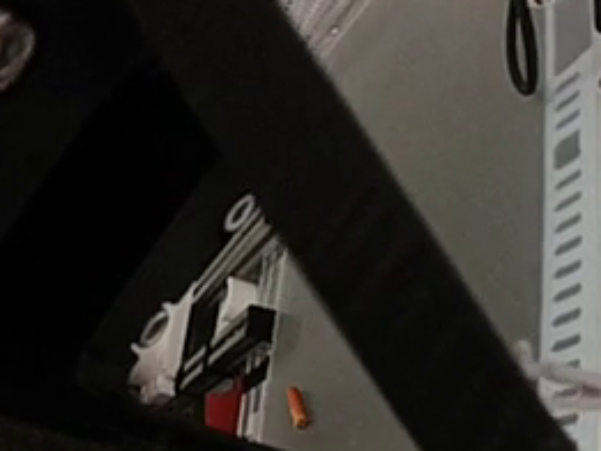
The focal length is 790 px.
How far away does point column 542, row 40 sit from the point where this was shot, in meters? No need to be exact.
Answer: Looks like 0.40 meters.
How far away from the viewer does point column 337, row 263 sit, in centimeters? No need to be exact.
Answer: Estimated at 6 centimeters.
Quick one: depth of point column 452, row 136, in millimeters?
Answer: Around 464 millimeters.
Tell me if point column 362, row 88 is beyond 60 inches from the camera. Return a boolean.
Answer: False
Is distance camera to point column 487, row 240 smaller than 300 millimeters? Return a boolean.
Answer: False
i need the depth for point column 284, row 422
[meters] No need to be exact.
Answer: Roughly 0.60 meters from the viewpoint.
